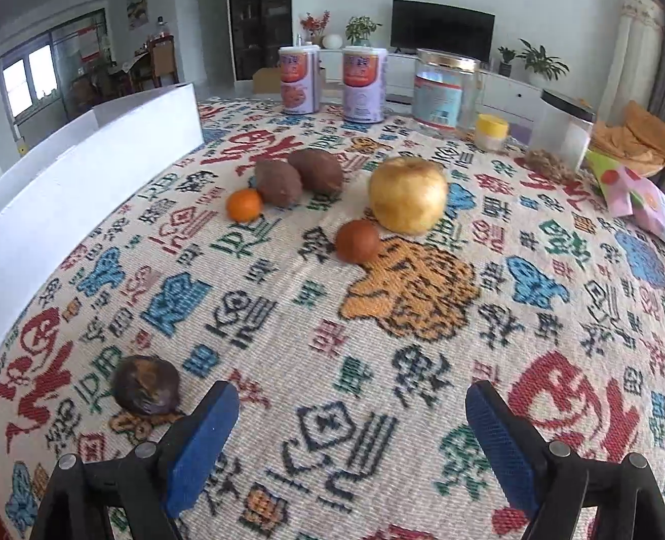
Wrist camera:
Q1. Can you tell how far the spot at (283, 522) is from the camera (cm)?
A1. About 10.6 cm.

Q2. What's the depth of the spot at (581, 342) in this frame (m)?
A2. 0.157 m or so.

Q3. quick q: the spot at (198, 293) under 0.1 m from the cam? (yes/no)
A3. No

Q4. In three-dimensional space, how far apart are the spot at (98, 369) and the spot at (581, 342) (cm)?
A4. 33.1 cm

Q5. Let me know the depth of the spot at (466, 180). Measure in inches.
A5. 12.2 in.

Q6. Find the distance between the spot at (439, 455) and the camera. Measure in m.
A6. It's 0.126 m away.

